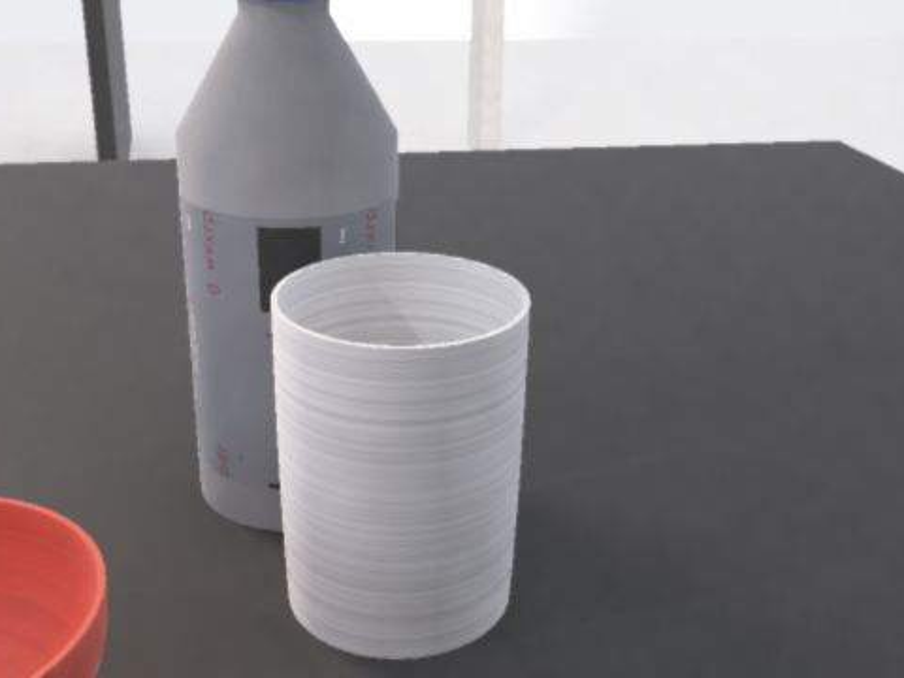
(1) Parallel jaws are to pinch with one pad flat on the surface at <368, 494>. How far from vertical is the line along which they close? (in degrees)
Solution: 89°
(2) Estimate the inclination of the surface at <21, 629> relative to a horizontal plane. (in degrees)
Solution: 50°
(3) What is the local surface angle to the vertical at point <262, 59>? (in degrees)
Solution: 30°
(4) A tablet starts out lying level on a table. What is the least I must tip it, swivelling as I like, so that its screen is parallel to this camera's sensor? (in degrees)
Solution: 66°
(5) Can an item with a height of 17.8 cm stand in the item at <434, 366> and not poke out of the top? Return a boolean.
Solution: false
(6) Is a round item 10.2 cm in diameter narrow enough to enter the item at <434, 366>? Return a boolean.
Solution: false
